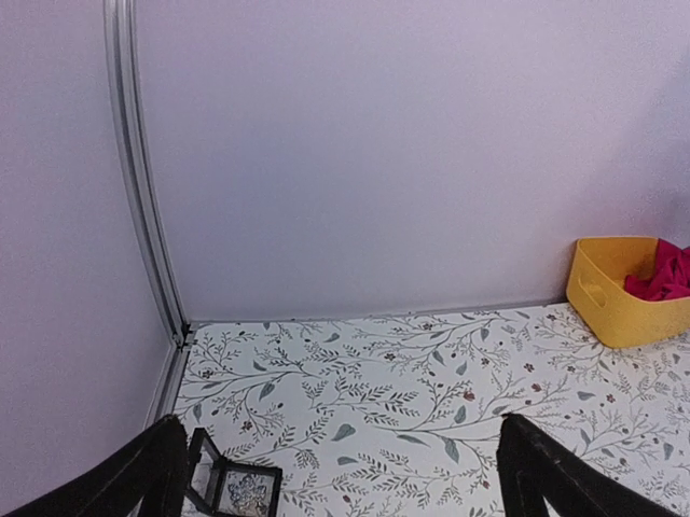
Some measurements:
1. What's the distance to the spot at pixel (478, 154) from the camera position?
Options: 40 inches | 82 inches | 19 inches
19 inches
2. Check: the spot at pixel (478, 102) nearer than 37 inches to camera?
Options: No | Yes
Yes
3. How far is the spot at pixel (277, 348) from where the picture was taken?
Options: 13 inches | 8 inches | 21 inches | 5 inches
21 inches
4. Does the camera see the spot at pixel (133, 28) at a greater distance than the spot at pixel (429, 242)?
Options: No | Yes
No
5. Report the point-to-point distance between the spot at pixel (277, 348) and the spot at pixel (133, 28).
Options: 11 inches | 19 inches
19 inches
